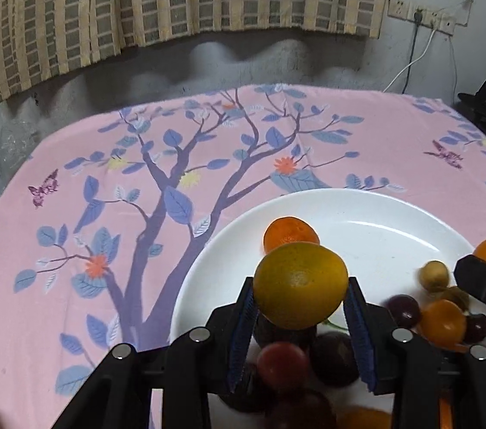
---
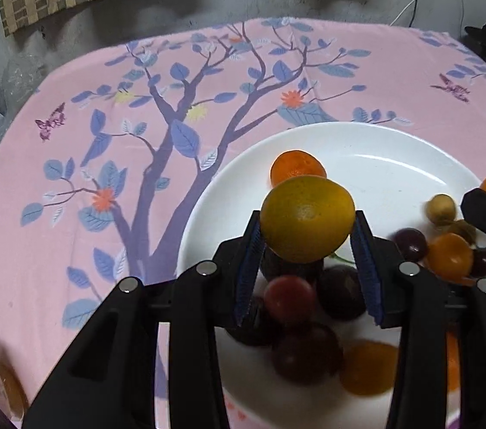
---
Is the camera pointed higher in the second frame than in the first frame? No.
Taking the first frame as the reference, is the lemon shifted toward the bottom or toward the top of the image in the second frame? Toward the top.
